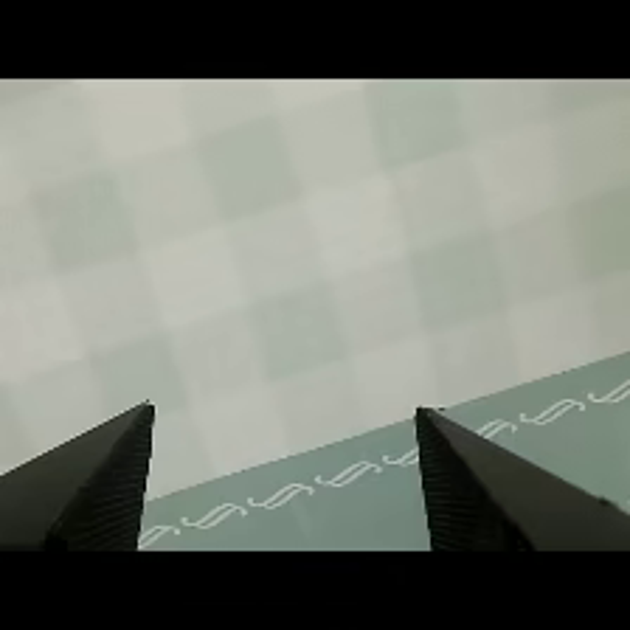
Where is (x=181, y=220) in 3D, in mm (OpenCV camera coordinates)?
(-50, -47, 302)

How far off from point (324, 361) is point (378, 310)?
0.113ft

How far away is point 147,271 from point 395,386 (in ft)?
0.419

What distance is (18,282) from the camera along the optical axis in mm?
304

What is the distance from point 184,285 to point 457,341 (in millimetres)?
130

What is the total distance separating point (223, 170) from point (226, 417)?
115 mm

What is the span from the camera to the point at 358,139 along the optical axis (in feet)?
0.975

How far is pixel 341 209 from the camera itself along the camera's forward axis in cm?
30.4

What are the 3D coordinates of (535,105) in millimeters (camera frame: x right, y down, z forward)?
(107, -97, 297)

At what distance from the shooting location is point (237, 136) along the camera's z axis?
29.5 centimetres

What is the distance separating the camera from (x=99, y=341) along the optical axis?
312mm

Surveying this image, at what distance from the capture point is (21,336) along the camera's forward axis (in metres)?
0.310

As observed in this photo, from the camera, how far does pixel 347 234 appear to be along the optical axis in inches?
12.07

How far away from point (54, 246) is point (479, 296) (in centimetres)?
19.5

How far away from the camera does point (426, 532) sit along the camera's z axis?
13.38 inches

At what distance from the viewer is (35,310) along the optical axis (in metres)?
0.308

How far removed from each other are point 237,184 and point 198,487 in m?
0.147

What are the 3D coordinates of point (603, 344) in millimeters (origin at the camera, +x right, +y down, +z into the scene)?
(149, 9, 324)
